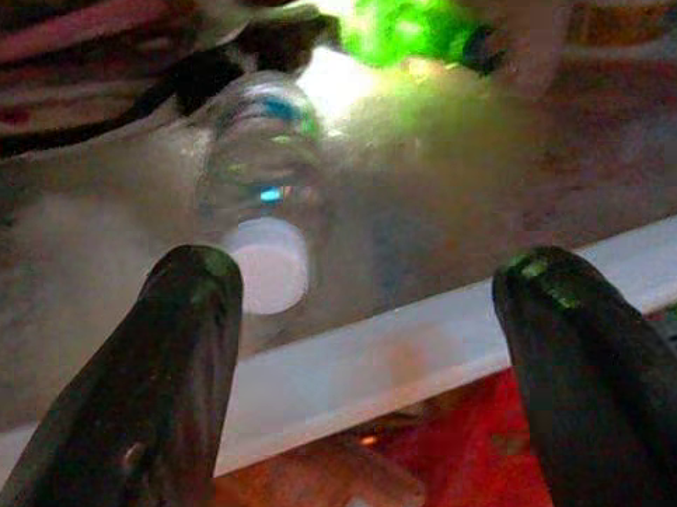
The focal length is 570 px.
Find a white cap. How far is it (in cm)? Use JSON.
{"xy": [267, 247], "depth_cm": 16.4}
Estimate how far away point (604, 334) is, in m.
0.070
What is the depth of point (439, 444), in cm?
31.9
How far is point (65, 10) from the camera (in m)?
0.292
